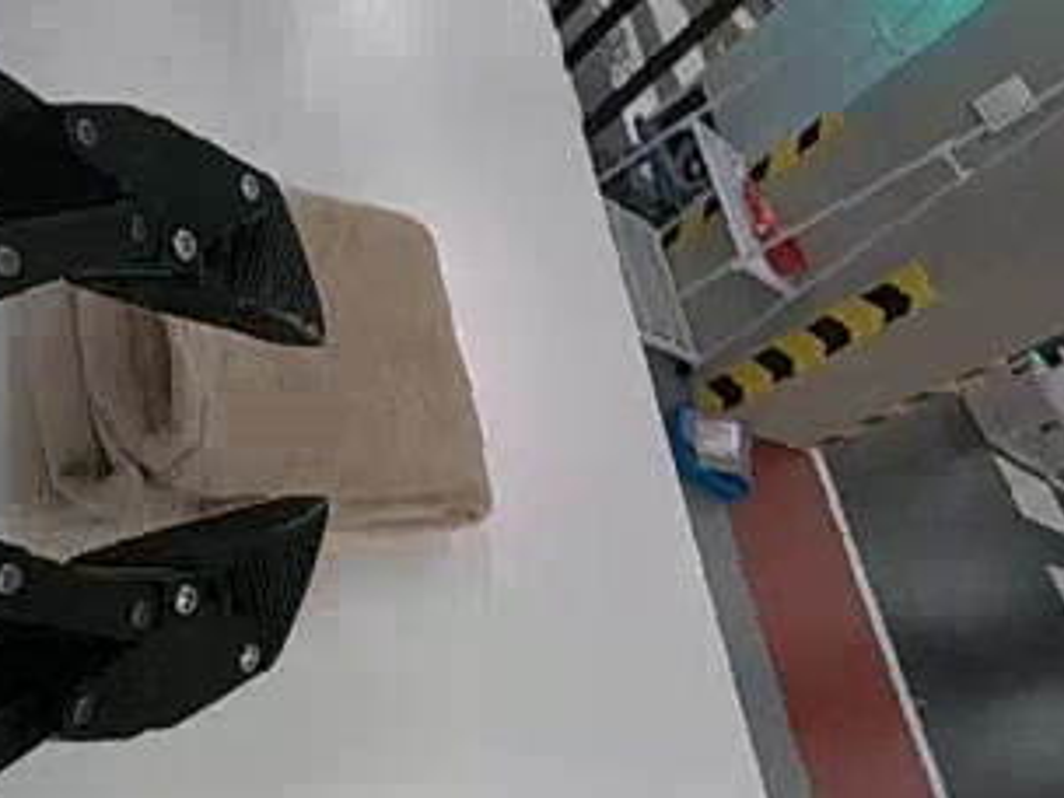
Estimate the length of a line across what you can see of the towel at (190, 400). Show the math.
Actual size ~ 19.3 cm
Endpoints: (35, 434), (456, 342)
Apparent size = sqrt((456 - 35)**2 + (434 - 342)**2) = 431 px
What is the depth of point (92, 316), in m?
0.278
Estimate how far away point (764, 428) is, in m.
2.790
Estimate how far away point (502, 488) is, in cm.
45.0
